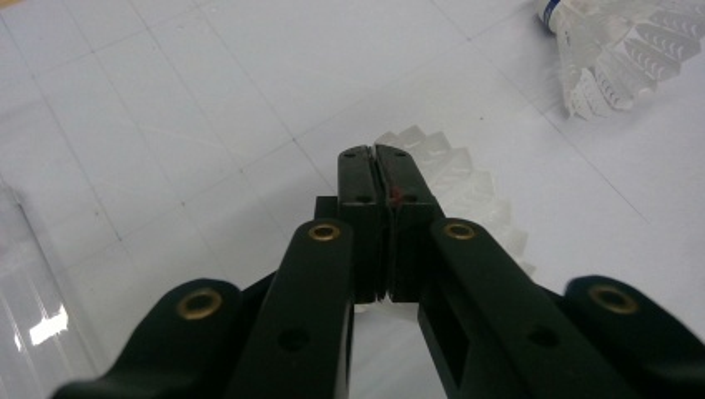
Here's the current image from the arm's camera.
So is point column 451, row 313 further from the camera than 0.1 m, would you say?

No.

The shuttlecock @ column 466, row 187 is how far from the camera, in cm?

17.8 cm.

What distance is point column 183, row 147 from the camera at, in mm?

Roughly 174 mm from the viewpoint.

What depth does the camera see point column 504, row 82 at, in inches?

It's about 8.1 in away.

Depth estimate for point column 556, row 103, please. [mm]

Point column 556, row 103 sits about 203 mm away.

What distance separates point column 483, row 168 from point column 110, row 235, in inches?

Roughly 7.0 in.

